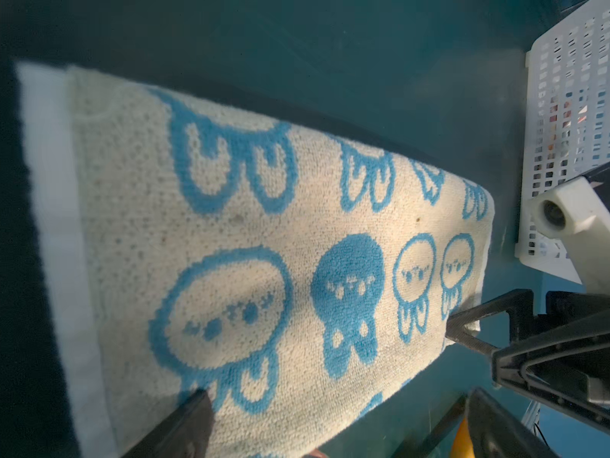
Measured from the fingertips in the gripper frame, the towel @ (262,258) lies 2.8 cm left, 3.7 cm up and 2.4 cm forward.
